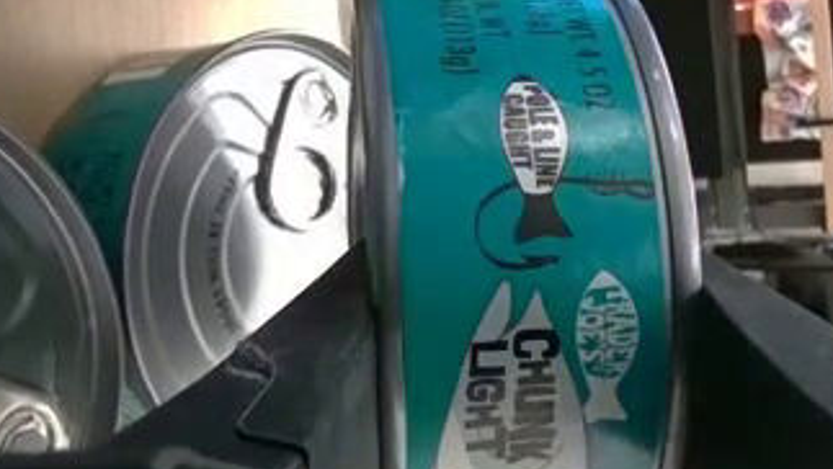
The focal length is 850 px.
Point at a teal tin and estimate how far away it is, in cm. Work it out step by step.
Pixel: (524, 199)
Opposite edges: (373, 270), (697, 244)
Size in the image = sqrt((697 - 373)^2 + (270 - 244)^2) = 325 px
Physical size: about 3.4 cm
Depth = focal length * physical size / size in the image = 850 * 3.4 / 325 = 8.9 cm
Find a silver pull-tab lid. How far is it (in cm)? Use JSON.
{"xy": [9, 423], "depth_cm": 11.1}
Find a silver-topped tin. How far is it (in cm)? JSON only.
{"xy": [197, 153], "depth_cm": 14.3}
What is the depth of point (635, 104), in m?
0.093
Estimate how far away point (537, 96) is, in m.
0.091
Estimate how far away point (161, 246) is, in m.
0.135
